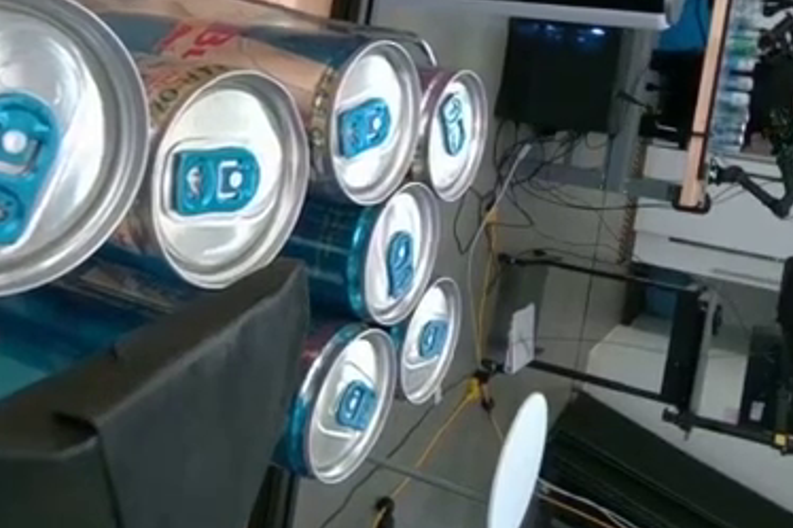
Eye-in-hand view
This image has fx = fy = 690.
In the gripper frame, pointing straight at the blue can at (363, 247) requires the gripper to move down.
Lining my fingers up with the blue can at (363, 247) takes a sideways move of 2.0 inches to the left.
